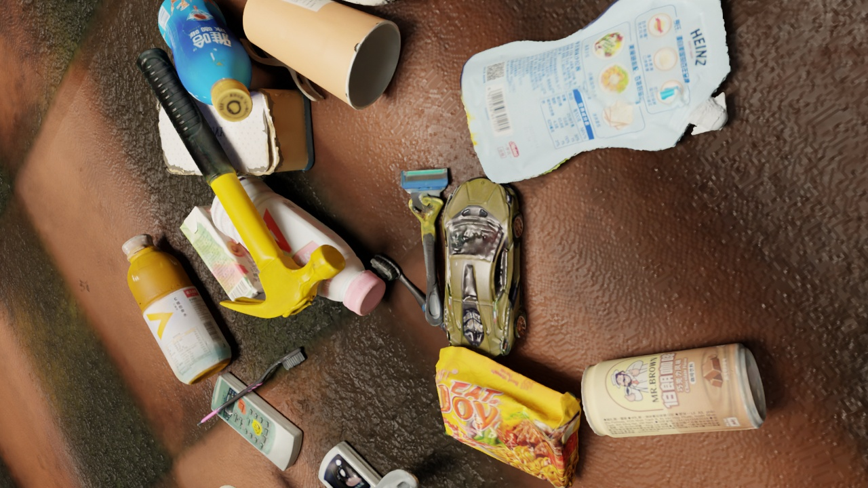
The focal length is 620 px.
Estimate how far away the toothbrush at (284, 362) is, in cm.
72.4
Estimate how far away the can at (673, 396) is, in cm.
45.6
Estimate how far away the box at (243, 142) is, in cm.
64.2
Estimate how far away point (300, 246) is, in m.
0.586
